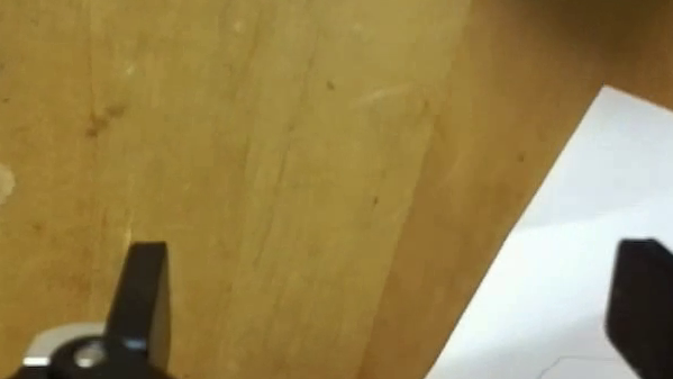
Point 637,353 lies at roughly 15.8 centimetres from the camera.
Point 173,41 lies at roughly 20.4 centimetres from the camera.
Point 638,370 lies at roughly 15.8 centimetres from the camera.
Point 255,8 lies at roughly 20.5 centimetres from the camera.
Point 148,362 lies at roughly 11.4 centimetres from the camera.
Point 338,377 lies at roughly 27.6 centimetres from the camera.
